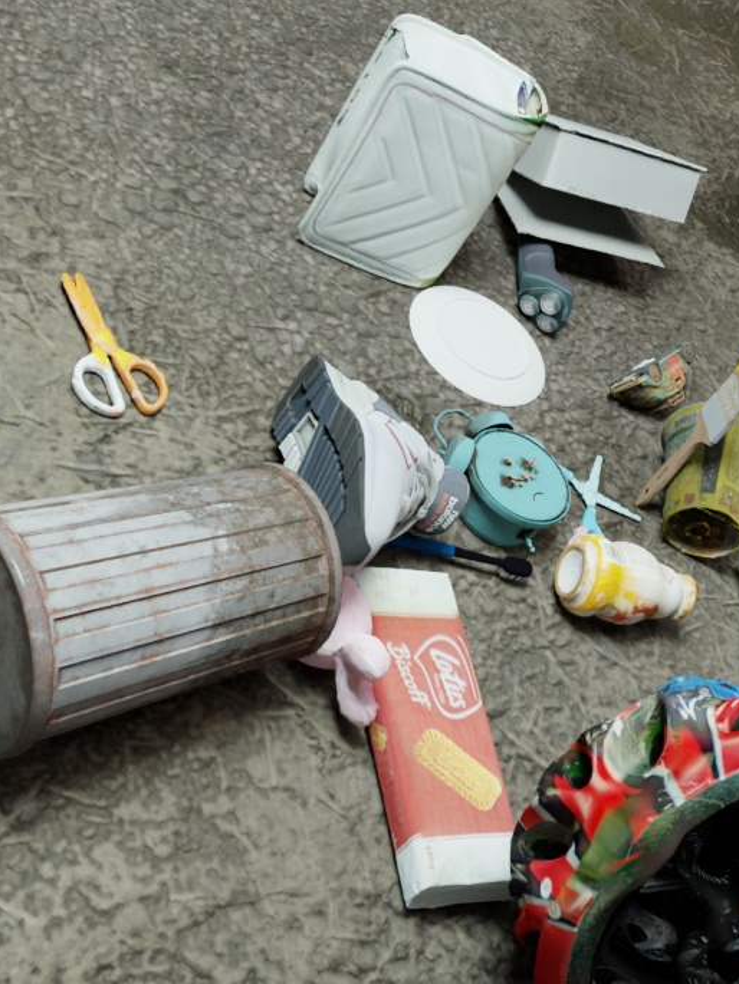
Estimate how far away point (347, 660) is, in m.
0.798
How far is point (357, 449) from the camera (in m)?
0.843
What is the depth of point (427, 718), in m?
0.817
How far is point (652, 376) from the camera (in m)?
1.190
